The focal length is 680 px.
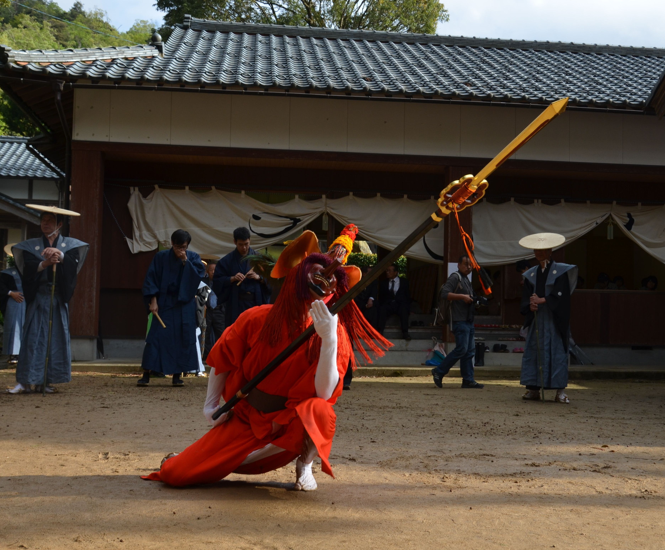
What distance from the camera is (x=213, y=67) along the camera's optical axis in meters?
10.9

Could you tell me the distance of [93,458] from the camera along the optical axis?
4.37m

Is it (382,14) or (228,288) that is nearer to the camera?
(228,288)

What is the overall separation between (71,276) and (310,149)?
4598mm

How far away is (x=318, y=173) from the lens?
1155cm

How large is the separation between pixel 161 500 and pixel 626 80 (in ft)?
39.8

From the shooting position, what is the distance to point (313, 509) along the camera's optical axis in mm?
3324

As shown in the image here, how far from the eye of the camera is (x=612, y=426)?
6143 millimetres

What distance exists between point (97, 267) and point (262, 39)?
700 centimetres

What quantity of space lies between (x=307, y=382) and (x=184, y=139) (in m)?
7.88

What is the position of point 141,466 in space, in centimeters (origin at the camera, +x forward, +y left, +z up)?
(416, 117, -117)

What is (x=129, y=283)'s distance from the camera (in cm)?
1109

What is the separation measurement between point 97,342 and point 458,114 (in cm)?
675

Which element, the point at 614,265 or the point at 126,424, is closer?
the point at 126,424

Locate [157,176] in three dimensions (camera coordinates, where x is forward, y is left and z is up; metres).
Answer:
(11.29, 2.91, 1.63)

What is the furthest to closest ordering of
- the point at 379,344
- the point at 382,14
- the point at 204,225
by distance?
the point at 382,14 > the point at 204,225 > the point at 379,344

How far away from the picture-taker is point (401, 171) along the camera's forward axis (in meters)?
11.7

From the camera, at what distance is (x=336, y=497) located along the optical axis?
3564mm

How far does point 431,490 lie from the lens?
3775mm

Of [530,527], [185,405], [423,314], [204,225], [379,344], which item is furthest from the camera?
[423,314]

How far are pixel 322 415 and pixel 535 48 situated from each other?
560 inches

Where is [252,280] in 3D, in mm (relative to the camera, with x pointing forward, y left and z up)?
(7893, 924, -60)

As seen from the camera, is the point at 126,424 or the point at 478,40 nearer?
the point at 126,424
